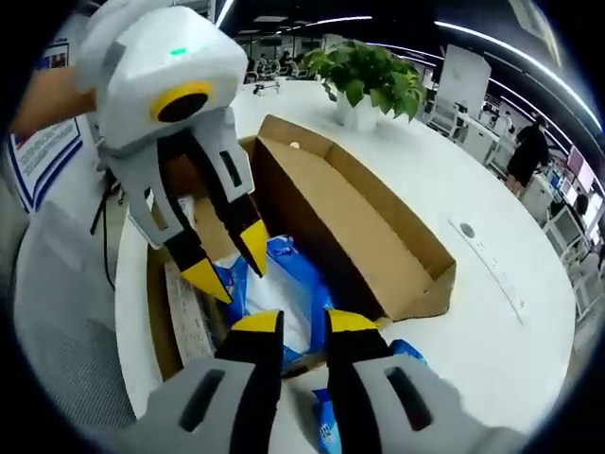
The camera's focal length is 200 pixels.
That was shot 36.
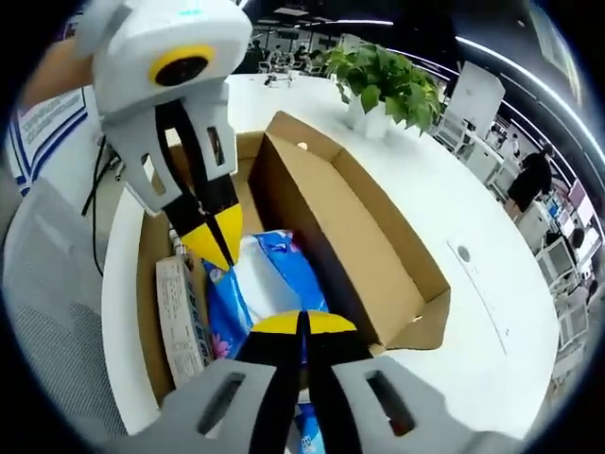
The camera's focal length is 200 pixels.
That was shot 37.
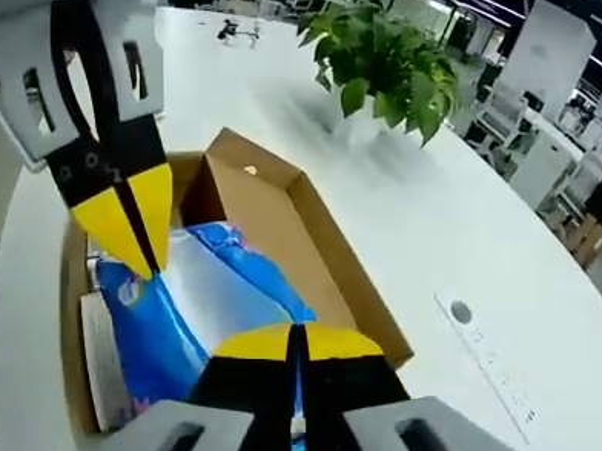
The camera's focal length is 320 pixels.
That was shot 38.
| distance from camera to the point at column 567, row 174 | 214.7 centimeters |
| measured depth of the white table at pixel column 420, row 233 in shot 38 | 54.4 centimeters |
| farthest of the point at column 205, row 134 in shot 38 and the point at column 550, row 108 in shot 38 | the point at column 550, row 108 in shot 38 |
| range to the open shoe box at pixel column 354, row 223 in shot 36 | 21.1 centimeters |
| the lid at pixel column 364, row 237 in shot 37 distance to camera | 21.7 centimeters |
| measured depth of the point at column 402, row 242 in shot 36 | 24.9 centimeters |
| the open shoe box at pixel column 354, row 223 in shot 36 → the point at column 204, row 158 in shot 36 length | 15.9 centimeters |
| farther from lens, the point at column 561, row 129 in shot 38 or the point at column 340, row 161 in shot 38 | the point at column 561, row 129 in shot 38 |
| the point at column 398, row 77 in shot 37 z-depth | 36.3 centimeters |
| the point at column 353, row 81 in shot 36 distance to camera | 39.6 centimeters |
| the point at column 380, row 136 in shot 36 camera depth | 55.1 centimeters |
